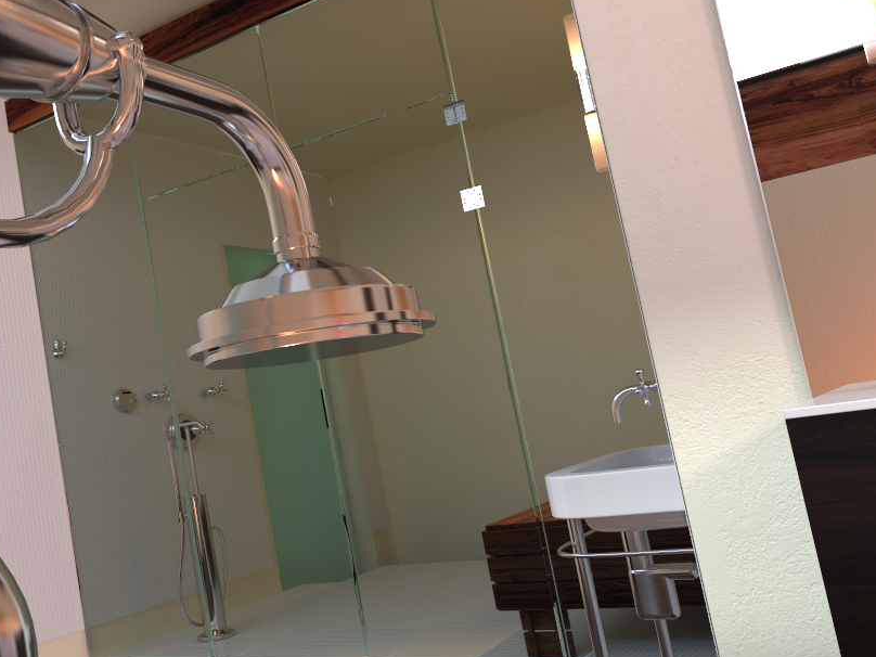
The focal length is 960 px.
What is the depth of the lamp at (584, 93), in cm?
195.8
